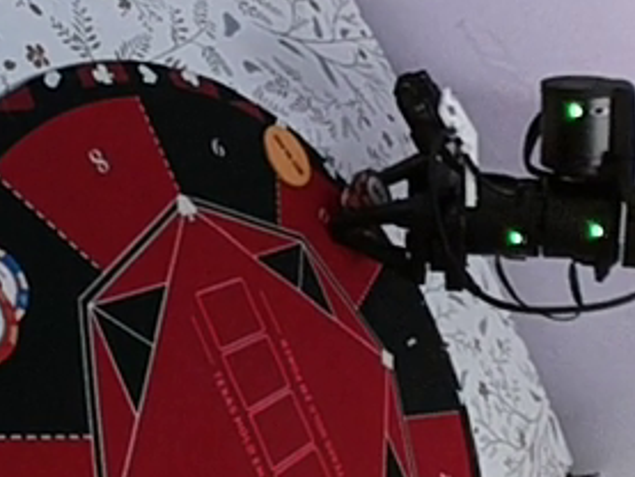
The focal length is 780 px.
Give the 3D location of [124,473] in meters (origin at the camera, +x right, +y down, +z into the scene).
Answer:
(-0.086, 0.110, 0.346)

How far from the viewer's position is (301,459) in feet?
1.476

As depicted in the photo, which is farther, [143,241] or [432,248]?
[432,248]

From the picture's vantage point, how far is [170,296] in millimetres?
417

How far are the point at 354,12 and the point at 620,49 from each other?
29.0 cm

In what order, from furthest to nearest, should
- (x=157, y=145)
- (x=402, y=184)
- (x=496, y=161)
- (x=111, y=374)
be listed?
1. (x=496, y=161)
2. (x=402, y=184)
3. (x=157, y=145)
4. (x=111, y=374)

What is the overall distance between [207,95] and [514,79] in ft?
1.406

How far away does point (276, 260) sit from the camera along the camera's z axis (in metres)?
0.509

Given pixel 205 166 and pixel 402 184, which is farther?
pixel 402 184

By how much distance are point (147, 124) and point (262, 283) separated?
12.1cm

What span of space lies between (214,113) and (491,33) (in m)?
0.430

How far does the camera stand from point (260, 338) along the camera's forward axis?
465mm

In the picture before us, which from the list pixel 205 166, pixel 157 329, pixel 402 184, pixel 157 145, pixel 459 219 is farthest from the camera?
pixel 402 184

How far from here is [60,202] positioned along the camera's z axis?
381 mm

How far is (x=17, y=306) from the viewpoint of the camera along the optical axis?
331 mm

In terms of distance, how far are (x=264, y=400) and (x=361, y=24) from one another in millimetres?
506

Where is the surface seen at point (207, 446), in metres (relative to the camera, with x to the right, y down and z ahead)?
(-0.055, 0.108, 0.394)

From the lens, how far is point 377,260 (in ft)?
1.928

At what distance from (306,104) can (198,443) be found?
33.7 centimetres

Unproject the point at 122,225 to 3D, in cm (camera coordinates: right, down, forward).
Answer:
(-10.4, -0.6, 41.1)

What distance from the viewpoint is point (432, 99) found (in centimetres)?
51.3

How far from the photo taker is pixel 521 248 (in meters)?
0.548

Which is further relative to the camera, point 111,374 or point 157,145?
point 157,145
